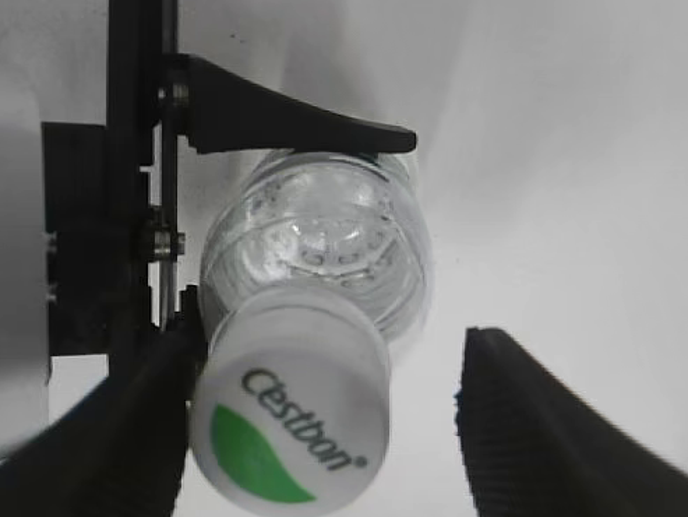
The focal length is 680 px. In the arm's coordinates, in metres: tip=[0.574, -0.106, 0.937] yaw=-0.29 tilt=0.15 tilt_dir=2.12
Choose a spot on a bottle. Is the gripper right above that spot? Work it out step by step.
Bottle: pixel (296, 431)
Spot straight below the gripper: (326, 382)
Gap right in the image ≈ -0.003 m
Gap up in the image ≈ 0.002 m
Image right, in the arm's axes = (cos(yaw), sin(yaw)) = (cos(-0.29), sin(-0.29)) = (0.958, -0.286)
Image up, in the arm's axes = (-sin(yaw), cos(yaw)) = (0.286, 0.958)
Move = gap right × image right + gap up × image up = -0.003 × (0.958, -0.286) + 0.002 × (0.286, 0.958) = (-0.002, 0.003) m
Goal = tip + move = (0.574, -0.106) + (-0.002, 0.003) = (0.572, -0.103) m
Distance to move = √((-0.002)² + 0.003²) = 0.004 m
Lined up (within 0.02 m)? 0.004 < 0.02, so yes
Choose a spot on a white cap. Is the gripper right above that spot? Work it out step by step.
White cap: pixel (290, 400)
Spot straight below the gripper: (326, 382)
Gap right in the image ≈ -0.003 m
Gap up in the image ≈ 0.007 m (as if seen from straight overhead; perspective puts the point's pixel below the landing spot)
Image right, in the arm's axes = (cos(yaw), sin(yaw)) = (cos(-0.29), sin(-0.29)) = (0.958, -0.286)
Image up, in the arm's axes = (-sin(yaw), cos(yaw)) = (0.286, 0.958)
Move = gap right × image right + gap up × image up = -0.003 × (0.958, -0.286) + 0.007 × (0.286, 0.958) = (-0.001, 0.008) m
Goal = tip + move = (0.574, -0.106) + (-0.001, 0.008) = (0.573, -0.098) m
Distance to move = √((-0.001)² + 0.008²) = 0.008 m
Lined up (within 0.02 m)? 0.008 < 0.02, so yes
